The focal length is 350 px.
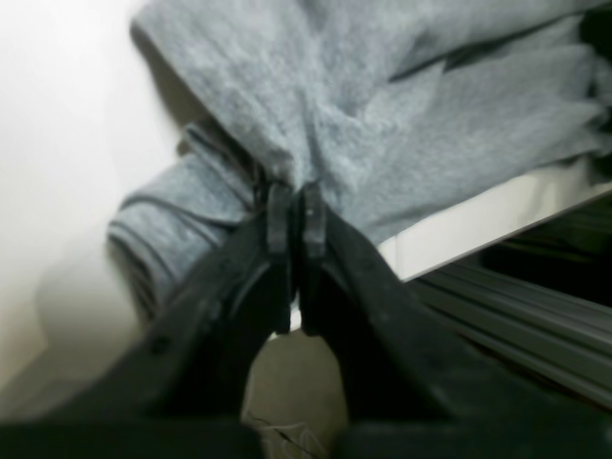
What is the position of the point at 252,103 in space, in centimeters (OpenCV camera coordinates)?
(-1.8, -4.2, 11.7)

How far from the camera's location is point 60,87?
12.3 centimetres

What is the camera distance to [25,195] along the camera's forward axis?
0.406 feet

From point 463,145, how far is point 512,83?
0.049m

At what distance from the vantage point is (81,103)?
0.416 feet

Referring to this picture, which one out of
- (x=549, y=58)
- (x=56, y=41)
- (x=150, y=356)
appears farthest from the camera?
(x=549, y=58)

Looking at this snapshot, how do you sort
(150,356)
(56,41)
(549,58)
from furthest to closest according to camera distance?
(549,58) → (56,41) → (150,356)

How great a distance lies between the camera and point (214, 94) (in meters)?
0.117

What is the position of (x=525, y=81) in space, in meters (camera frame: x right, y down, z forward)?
(0.123, -0.082, 0.195)

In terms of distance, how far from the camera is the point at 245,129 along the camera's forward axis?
11.7cm

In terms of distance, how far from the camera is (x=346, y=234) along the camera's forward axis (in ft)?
0.311

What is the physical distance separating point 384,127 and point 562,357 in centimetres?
30.8

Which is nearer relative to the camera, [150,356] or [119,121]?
[150,356]

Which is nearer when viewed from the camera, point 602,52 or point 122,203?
point 122,203

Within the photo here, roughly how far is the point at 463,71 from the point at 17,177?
0.669 feet

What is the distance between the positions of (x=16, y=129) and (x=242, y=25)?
3.44 inches

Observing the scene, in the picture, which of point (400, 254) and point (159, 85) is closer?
point (159, 85)

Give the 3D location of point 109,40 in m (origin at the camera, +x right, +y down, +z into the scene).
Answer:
(-0.073, -0.070, 0.127)

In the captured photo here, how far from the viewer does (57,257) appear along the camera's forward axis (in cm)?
13.1

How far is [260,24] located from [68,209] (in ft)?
0.326

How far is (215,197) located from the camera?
0.129 metres

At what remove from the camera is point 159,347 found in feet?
0.203

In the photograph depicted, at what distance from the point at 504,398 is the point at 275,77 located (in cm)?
11.4
